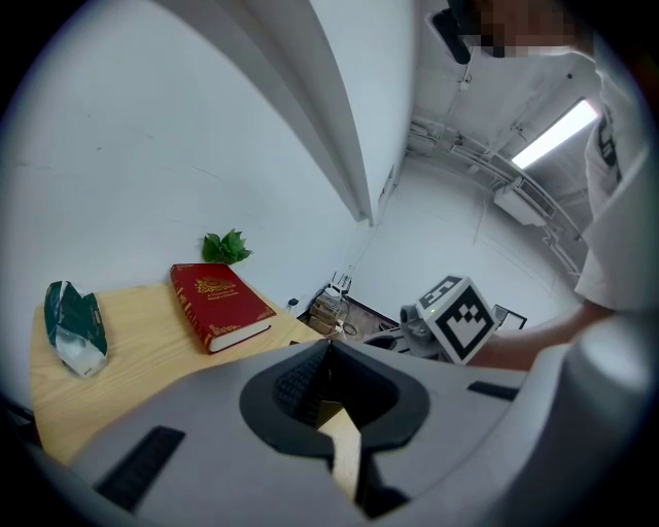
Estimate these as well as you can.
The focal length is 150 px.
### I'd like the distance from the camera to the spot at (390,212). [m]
2.61 m

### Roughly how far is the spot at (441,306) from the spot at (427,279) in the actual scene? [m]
2.83 m

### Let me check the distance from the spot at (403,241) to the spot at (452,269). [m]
1.03 m

